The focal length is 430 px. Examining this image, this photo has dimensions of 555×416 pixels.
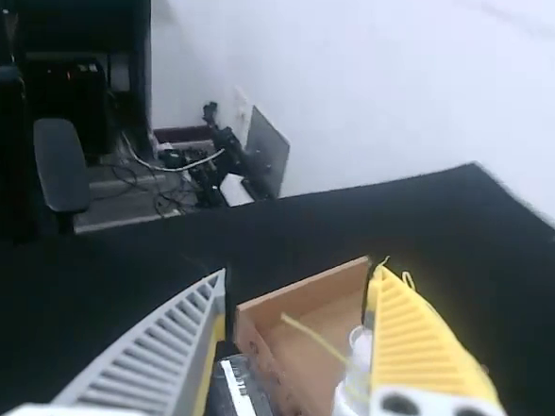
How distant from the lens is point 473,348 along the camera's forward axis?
18.01 inches

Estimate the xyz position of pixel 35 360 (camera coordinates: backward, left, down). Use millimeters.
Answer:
(-367, 206, 130)

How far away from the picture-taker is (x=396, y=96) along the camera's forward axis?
2.980 feet

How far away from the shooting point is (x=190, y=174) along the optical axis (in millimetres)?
1711

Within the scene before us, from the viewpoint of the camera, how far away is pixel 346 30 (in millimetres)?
1004

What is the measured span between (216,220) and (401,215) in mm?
267

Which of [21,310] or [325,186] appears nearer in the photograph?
[21,310]

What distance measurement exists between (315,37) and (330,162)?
0.329 m

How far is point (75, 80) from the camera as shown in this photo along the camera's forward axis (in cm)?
158.0

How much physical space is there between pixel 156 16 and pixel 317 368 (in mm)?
1517

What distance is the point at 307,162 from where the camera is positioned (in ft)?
4.182

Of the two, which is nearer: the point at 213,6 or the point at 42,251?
the point at 42,251

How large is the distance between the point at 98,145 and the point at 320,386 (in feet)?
5.260

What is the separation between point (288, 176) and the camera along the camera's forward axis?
4.555ft

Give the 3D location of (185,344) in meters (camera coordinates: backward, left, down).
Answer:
(-0.094, 0.020, 0.030)

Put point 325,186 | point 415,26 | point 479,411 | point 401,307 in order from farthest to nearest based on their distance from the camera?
point 325,186 > point 415,26 > point 401,307 > point 479,411

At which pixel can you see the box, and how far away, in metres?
(299, 311), 0.483 metres

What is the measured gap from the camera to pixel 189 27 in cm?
166.7
